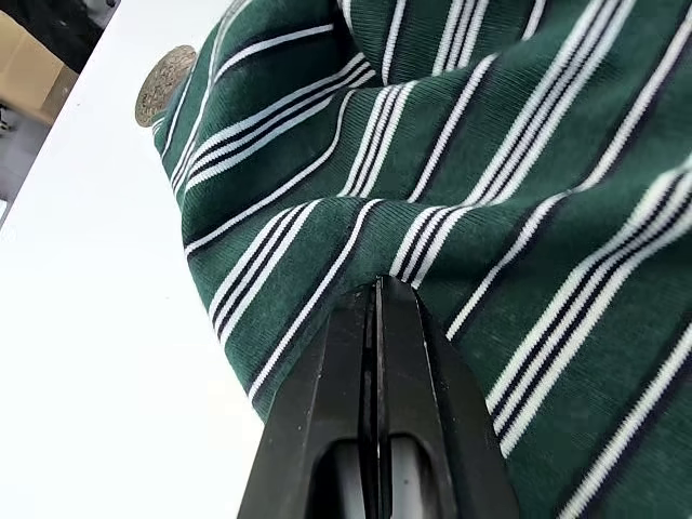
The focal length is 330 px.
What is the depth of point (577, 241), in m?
0.081
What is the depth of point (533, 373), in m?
0.083
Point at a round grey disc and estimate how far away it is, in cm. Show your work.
Position in the image: (162, 83)
Edges: (138, 125), (185, 44)
Span in the image = √((185 - 138)² + (125 - 44)²) = 94 px
Physical span ≈ 6.7 cm
Distance from the camera = focal length × physical span / span in the image = 330 × 6.7 / 94 = 23.5 cm
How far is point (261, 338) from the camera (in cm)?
10.6
